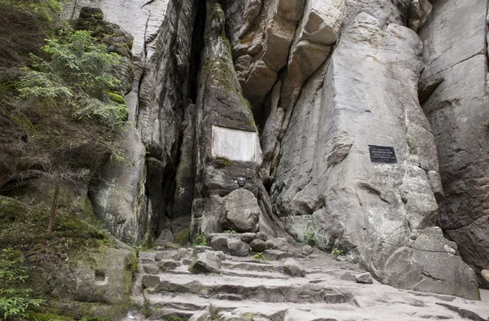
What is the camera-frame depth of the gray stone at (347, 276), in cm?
698.0
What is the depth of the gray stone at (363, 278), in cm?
676.6
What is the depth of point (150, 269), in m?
5.643
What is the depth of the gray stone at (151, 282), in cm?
500.4
